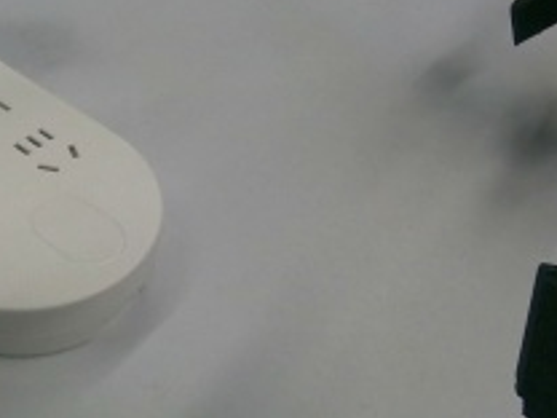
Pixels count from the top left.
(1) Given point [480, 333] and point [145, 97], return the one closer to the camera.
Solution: point [480, 333]
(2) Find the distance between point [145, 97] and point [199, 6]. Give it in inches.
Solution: about 4.2in
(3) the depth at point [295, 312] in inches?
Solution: about 9.5in
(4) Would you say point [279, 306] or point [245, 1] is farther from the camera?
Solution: point [245, 1]
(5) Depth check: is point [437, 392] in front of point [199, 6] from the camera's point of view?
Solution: yes
